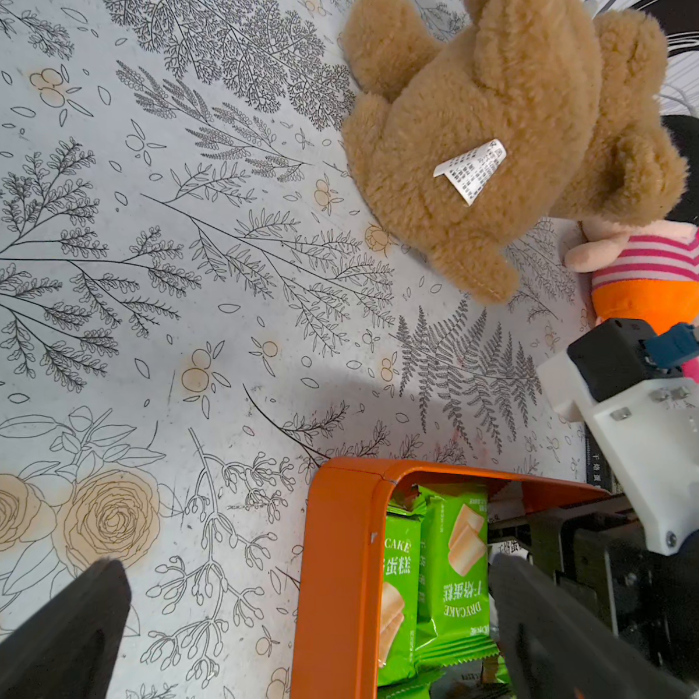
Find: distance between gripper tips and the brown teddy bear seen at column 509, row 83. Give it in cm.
20.7 centimetres.
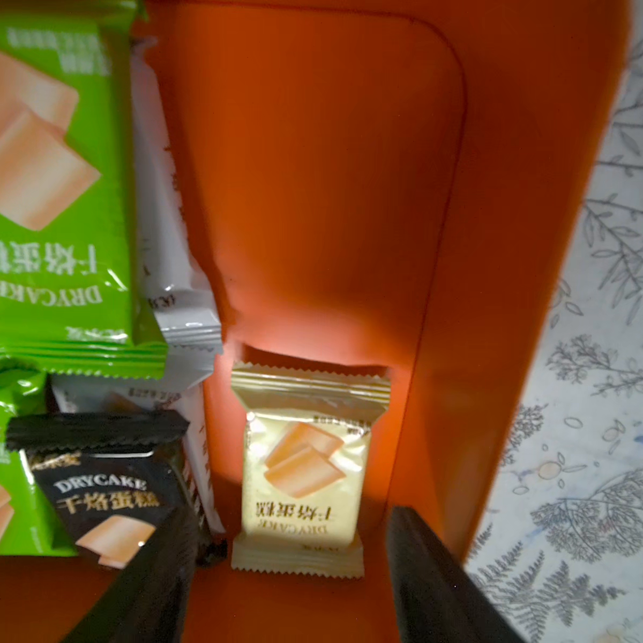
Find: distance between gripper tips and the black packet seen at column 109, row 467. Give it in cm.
5.6 centimetres.
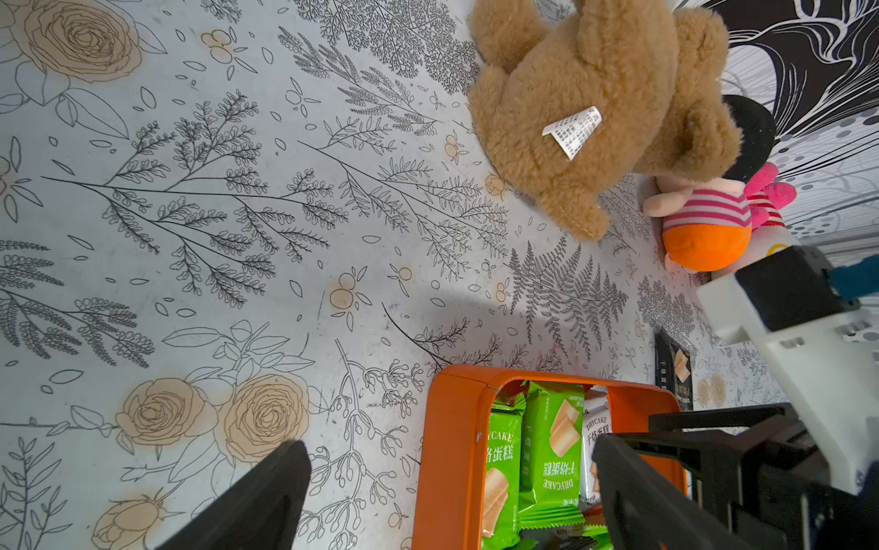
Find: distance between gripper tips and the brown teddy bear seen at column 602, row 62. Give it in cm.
19.9 centimetres.
